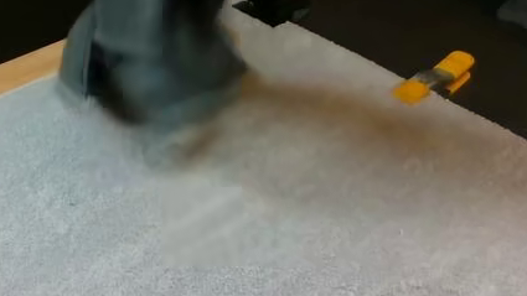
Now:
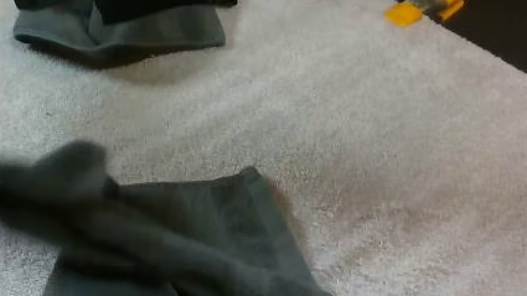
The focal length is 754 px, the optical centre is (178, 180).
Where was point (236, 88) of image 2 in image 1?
[251, 171]
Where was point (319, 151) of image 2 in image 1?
[336, 230]
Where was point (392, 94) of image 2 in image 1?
[404, 170]
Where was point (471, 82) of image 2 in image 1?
[482, 155]
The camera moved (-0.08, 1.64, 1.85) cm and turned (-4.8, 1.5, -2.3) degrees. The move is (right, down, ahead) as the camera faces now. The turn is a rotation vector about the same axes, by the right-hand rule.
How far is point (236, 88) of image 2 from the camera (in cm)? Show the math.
Match in image 1: (251, 171)
Lens distortion: small
With the camera's turn undone = (251, 171) rotated by (4.8, -1.5, 2.3) degrees = (233, 110)
Parallax in y = 110 − 88 = 22 px
Pixels from centre = 110 − 180 = -70 px
Depth = (focal length × move down − pixels from centre × move ahead) / parallax = (754 × 1.64 − (-70) × 1.85) / 22 = (1236.56 − (-129.5)) / 22 = 1366.06 / 22 = 62.1 cm
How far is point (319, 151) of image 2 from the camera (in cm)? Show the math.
Match in image 1: (336, 230)
Lens distortion: small
With the camera's turn undone = (336, 230) rotated by (4.8, -1.5, 2.3) degrees = (314, 173)
Parallax in y = 173 − 151 = 22 px
Pixels from centre = 173 − 180 = -7 px
Depth = (focal length × move down − pixels from centre × move ahead) / parallax = (754 × 1.64 − (-7) × 1.85) / 22 = (1236.56 − (-12.95)) / 22 = 1249.51 / 22 = 56.8 cm
